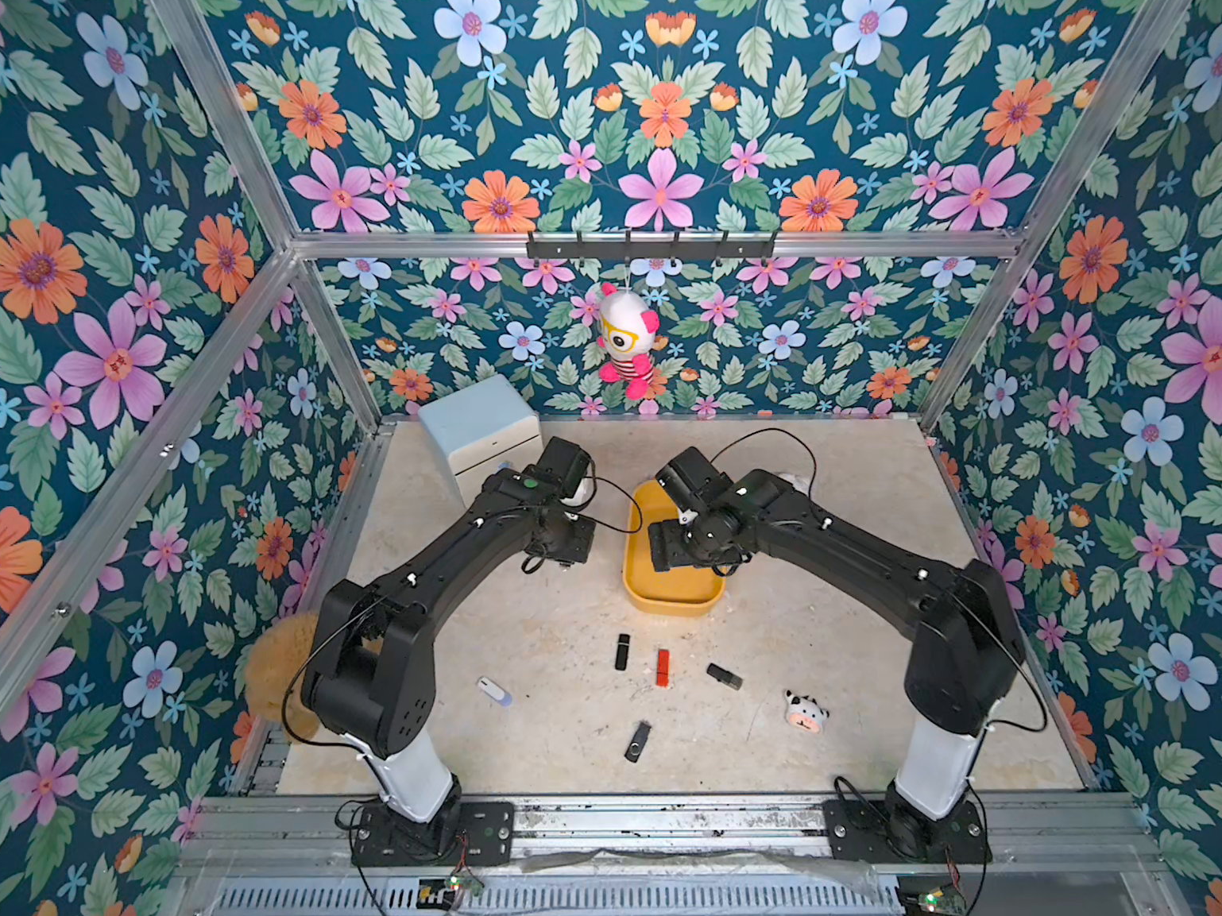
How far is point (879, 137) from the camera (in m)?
0.842
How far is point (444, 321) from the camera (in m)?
1.089
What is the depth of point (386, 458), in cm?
117.6
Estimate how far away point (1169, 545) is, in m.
0.730
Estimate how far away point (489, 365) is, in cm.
116.6
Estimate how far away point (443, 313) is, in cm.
107.2
